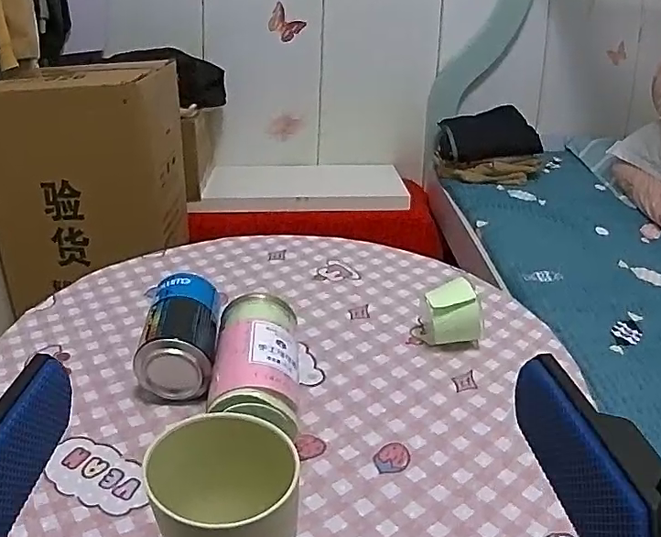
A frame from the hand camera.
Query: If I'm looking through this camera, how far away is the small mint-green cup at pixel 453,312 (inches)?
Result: 20 inches.
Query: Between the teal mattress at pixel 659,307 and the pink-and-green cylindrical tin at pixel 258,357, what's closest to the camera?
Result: The pink-and-green cylindrical tin.
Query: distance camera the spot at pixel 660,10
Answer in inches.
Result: 67 inches.
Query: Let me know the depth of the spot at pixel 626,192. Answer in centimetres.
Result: 160 centimetres.
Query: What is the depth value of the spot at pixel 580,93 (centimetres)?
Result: 187 centimetres.
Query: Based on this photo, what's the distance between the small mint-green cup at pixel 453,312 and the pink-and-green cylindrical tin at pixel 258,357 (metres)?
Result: 0.19 metres.
